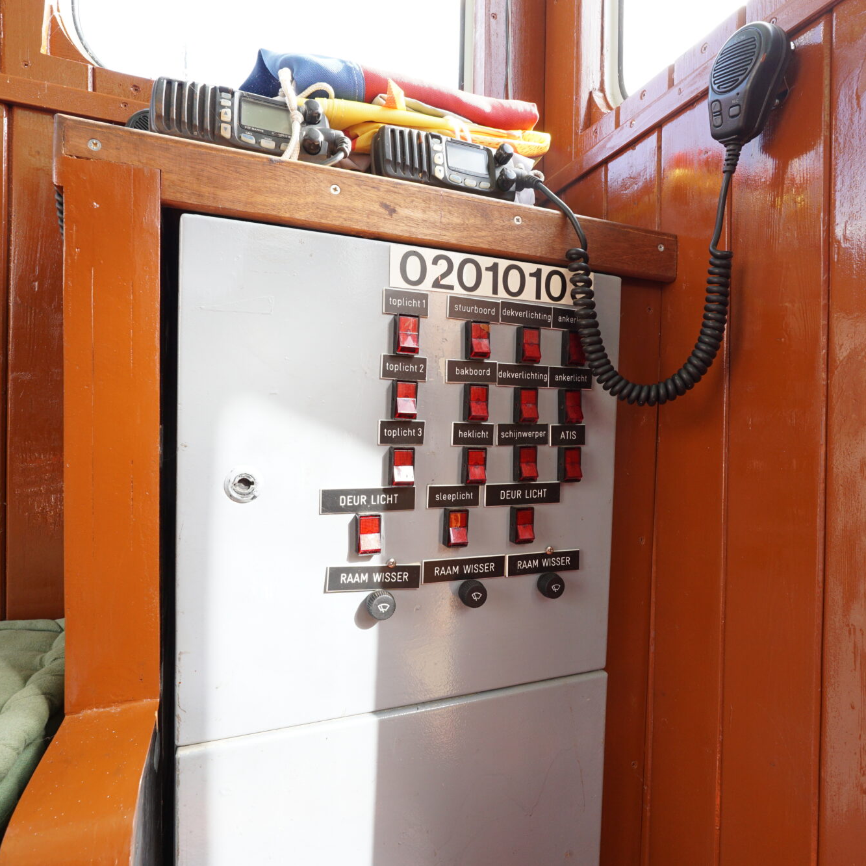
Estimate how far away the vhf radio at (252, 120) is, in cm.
54.2
